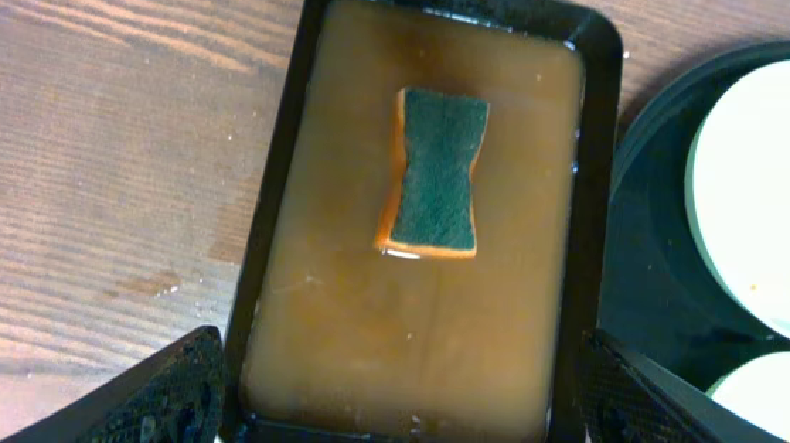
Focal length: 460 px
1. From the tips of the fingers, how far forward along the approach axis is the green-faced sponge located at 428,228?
142mm
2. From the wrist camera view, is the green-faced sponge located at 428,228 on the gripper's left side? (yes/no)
no
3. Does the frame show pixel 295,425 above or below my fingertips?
below
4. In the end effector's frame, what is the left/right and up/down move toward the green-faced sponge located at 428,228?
right by 14mm, down by 55mm
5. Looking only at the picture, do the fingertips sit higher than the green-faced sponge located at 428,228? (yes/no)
no
